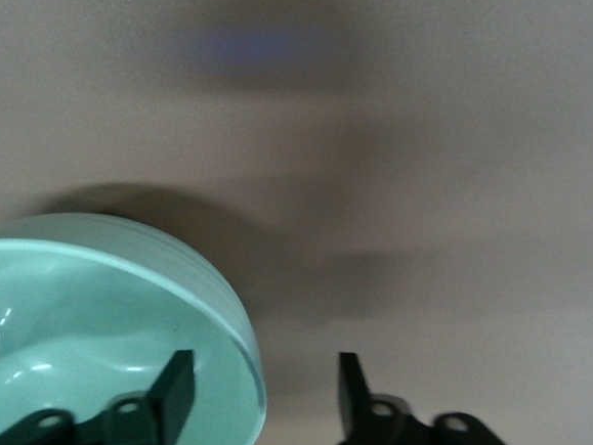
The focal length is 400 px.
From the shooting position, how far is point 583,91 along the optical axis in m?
0.145

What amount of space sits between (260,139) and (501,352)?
17.2 centimetres

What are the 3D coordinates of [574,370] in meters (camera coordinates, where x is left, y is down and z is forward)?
(-0.157, 0.084, 0.221)

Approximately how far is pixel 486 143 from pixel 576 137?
1.38 inches

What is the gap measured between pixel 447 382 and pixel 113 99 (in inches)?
8.59

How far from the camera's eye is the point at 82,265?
165 millimetres

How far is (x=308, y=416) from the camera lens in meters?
0.235

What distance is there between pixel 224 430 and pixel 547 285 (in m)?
0.164

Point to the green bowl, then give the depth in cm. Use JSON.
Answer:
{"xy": [66, 328], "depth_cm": 17.4}

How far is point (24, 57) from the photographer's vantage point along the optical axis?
0.439 feet

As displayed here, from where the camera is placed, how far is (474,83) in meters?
0.143

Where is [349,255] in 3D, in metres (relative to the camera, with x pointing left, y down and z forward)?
(-0.024, 0.015, 0.178)

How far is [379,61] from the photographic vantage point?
0.453 ft

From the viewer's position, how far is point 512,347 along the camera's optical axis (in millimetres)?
210

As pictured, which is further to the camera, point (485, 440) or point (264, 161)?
point (264, 161)

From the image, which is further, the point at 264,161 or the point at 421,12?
the point at 264,161

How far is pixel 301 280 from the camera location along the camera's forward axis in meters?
0.184

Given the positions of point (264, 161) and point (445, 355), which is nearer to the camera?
point (264, 161)
